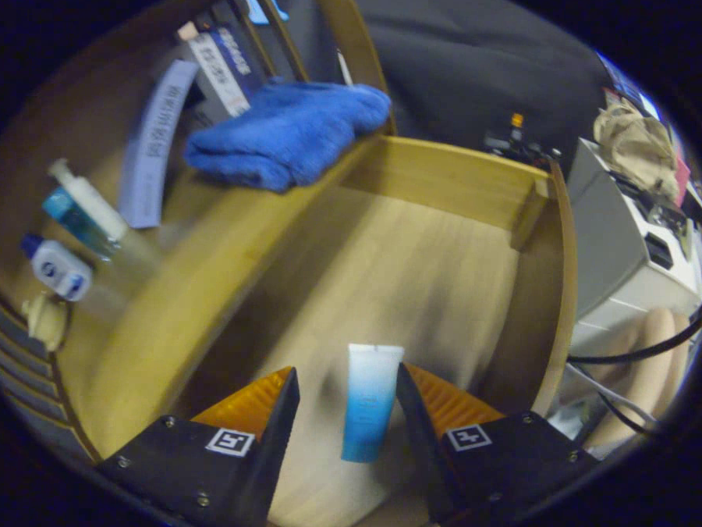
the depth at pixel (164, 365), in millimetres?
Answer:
126 mm
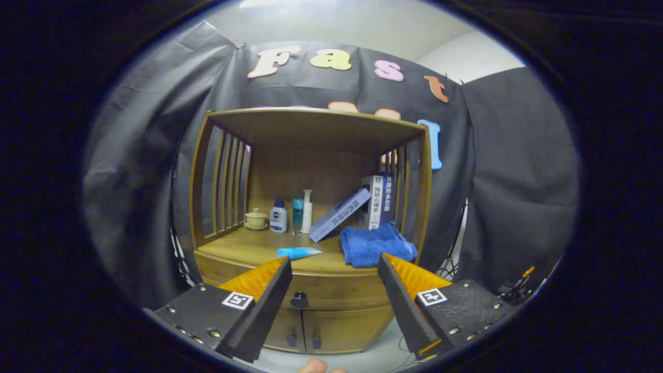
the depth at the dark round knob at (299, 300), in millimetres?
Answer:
295 mm
